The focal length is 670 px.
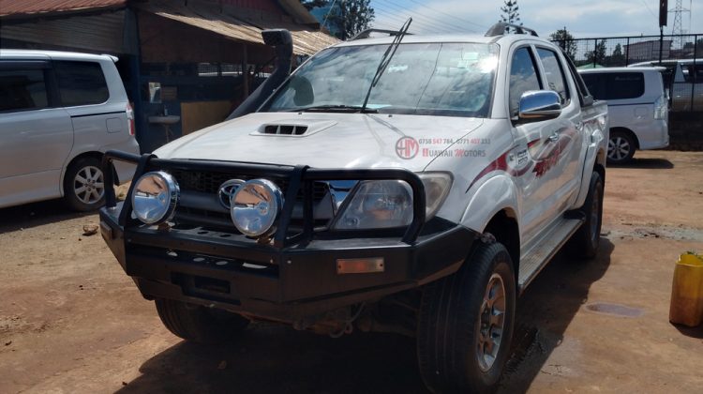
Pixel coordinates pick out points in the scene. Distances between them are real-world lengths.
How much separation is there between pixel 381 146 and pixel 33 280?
3.66 metres

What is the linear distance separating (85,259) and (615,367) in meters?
4.54

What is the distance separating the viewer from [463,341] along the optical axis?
2.99m

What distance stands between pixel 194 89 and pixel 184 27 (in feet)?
4.32

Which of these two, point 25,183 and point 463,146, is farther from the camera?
point 25,183

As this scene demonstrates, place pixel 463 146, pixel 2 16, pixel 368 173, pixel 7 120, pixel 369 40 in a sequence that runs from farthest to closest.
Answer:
pixel 2 16, pixel 7 120, pixel 369 40, pixel 463 146, pixel 368 173

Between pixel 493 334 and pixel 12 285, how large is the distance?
3.91 metres

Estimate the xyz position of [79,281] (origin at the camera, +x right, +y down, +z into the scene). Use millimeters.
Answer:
(-2207, 688, 5391)

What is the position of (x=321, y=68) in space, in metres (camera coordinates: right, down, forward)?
(-0.21, -0.88, 4.57)

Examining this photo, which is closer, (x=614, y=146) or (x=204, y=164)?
(x=204, y=164)

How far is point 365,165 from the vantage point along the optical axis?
2.98 m

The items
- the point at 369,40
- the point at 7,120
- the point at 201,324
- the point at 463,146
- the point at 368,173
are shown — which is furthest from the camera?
the point at 7,120

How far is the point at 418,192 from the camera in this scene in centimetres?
275

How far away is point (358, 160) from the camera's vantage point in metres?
3.02

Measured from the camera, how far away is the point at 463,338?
2.98 metres

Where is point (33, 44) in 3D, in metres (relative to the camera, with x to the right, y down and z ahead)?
(-5.60, -2.68, 11.71)

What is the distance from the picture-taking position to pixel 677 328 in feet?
14.3

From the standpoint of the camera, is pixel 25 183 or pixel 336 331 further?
pixel 25 183

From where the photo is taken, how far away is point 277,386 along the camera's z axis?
3580 mm

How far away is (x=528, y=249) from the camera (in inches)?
169

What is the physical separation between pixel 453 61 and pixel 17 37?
9979 millimetres

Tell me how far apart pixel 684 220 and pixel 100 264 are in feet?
20.7

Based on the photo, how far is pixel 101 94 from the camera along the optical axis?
8.09 metres
